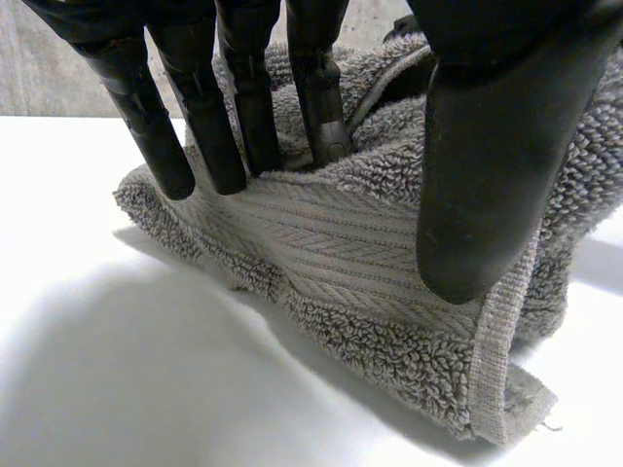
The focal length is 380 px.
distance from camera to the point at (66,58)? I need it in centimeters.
58.3cm
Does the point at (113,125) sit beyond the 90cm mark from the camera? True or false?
False
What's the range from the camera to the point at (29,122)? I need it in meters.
0.524m
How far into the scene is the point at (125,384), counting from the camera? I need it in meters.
0.143m
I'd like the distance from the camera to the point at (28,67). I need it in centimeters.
56.0cm
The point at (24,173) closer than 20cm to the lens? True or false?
False
